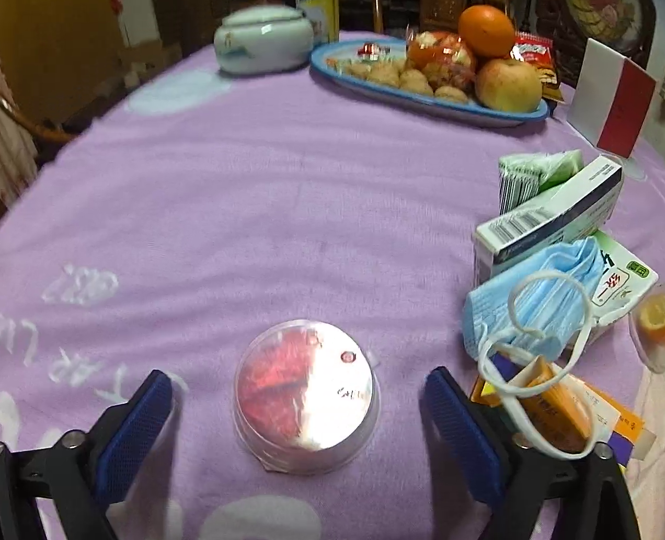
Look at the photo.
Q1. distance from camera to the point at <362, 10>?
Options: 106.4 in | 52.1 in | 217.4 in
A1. 106.4 in

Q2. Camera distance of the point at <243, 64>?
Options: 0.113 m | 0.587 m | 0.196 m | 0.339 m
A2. 0.339 m

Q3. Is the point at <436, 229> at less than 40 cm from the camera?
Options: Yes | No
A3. Yes

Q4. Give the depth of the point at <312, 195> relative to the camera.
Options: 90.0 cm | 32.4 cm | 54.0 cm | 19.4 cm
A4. 19.4 cm

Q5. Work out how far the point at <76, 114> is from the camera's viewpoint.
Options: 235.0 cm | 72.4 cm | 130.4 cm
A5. 130.4 cm

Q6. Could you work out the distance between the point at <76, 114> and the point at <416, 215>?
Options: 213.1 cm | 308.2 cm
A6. 213.1 cm

